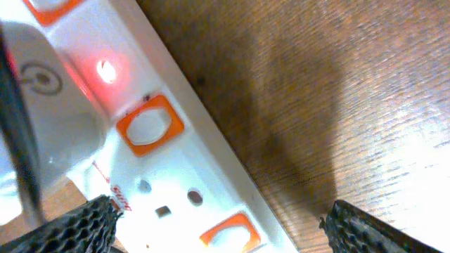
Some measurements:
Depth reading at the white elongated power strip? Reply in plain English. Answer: The range from the camera to the white elongated power strip is 0.087 m.
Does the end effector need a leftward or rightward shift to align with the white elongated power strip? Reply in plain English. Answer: Relative to my fingers, the white elongated power strip is on my left.
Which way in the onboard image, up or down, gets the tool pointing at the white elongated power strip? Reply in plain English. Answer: In the gripper's camera frame, the direction toward the white elongated power strip is up.
